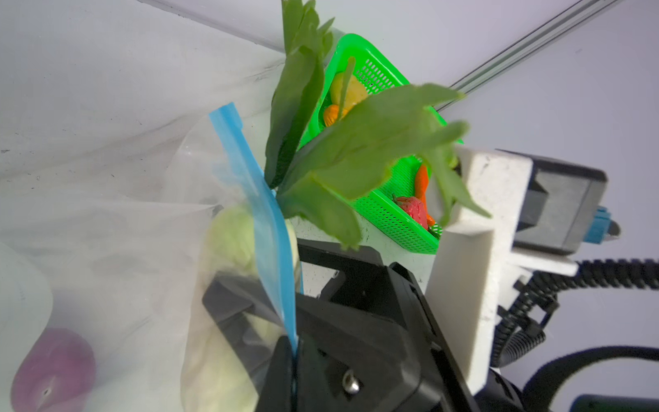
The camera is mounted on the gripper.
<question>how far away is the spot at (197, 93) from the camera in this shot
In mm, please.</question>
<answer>365 mm.</answer>
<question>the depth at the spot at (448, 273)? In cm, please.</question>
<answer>13.7 cm.</answer>
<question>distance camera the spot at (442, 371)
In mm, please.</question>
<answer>120 mm.</answer>
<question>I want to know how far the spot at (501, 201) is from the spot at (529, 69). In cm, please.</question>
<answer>73.0 cm.</answer>
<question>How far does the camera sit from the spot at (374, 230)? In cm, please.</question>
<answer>51.4 cm.</answer>
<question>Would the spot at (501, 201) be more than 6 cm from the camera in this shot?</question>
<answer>Yes.</answer>
